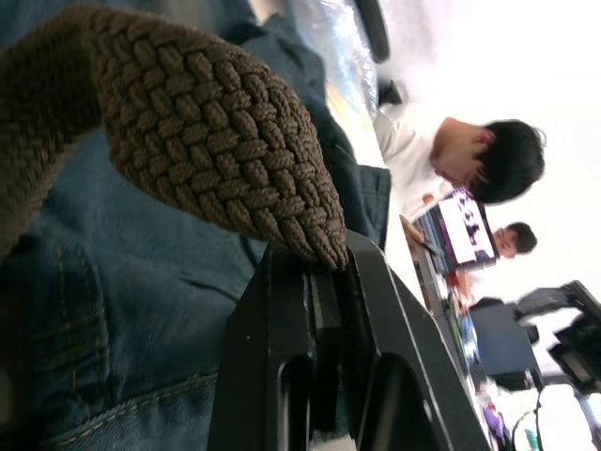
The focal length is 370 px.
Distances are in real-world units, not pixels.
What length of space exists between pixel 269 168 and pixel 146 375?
113mm

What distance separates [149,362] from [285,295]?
10.1cm

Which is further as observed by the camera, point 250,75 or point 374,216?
point 374,216

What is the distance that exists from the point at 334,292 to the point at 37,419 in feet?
0.370

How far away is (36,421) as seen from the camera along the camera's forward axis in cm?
11.6

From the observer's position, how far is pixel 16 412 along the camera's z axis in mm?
114

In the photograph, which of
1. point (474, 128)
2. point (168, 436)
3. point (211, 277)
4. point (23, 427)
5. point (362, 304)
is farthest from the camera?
point (474, 128)

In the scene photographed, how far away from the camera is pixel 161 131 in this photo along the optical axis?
0.210ft

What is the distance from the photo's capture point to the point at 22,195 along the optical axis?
0.098 m

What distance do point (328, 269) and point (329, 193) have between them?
1.4cm

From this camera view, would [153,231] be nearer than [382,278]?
No

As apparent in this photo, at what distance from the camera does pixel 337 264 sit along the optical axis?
0.230 feet

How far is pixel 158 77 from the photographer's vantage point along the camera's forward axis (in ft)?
0.208

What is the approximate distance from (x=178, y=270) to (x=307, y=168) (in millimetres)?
121

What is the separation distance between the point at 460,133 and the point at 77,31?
3.381 feet

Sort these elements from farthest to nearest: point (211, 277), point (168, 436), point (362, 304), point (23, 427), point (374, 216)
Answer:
point (374, 216) > point (211, 277) > point (168, 436) > point (23, 427) > point (362, 304)

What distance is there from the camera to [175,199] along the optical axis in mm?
65

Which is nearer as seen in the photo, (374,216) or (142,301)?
(142,301)

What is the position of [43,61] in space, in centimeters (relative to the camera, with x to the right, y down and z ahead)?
(-5.3, -3.5, 7.9)

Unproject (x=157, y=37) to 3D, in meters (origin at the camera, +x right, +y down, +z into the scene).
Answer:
(-0.024, -0.032, 0.064)

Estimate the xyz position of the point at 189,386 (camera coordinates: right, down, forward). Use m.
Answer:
(-0.043, 0.066, 0.150)

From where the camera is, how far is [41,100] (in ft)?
0.274

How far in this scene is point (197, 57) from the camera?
0.207ft
